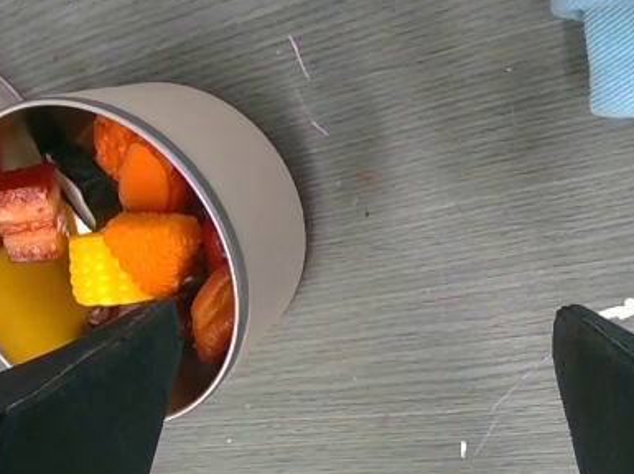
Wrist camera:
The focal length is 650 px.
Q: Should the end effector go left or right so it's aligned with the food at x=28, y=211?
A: Left
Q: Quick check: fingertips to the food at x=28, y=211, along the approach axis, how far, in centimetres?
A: 7.2 centimetres
